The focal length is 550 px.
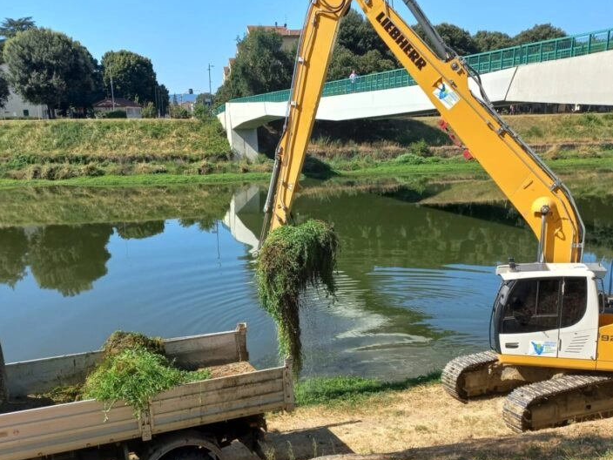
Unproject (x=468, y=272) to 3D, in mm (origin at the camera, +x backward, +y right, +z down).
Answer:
(-17702, 5210, 1362)

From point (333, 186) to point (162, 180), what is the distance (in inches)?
542

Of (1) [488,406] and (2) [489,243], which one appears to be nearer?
(1) [488,406]

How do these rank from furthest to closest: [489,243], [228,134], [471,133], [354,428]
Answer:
[228,134]
[489,243]
[471,133]
[354,428]

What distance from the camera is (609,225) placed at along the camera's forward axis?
2528 centimetres

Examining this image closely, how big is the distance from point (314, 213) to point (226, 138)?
2363 centimetres

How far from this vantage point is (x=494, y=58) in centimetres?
2150

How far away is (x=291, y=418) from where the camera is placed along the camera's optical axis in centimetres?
907

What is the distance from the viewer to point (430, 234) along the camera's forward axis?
23.8 m

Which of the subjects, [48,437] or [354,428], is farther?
[354,428]

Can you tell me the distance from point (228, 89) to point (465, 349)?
5965cm

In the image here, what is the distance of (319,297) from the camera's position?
14.5 meters

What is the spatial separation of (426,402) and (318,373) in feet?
8.00

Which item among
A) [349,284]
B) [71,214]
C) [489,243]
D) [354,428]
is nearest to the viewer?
[354,428]

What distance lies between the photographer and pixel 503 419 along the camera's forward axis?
28.3 ft

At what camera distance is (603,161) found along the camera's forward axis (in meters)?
48.4

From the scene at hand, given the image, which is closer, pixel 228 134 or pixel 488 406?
pixel 488 406

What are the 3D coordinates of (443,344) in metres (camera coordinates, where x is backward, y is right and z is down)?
(-12.40, 3.10, 2.59)

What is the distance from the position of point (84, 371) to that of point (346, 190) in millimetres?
31978

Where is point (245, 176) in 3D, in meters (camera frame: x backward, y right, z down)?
(-44.33, -5.00, -4.36)

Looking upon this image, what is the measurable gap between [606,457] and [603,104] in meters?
12.5

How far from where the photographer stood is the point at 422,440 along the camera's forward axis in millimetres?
8089

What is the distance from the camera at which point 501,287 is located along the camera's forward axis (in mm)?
8907
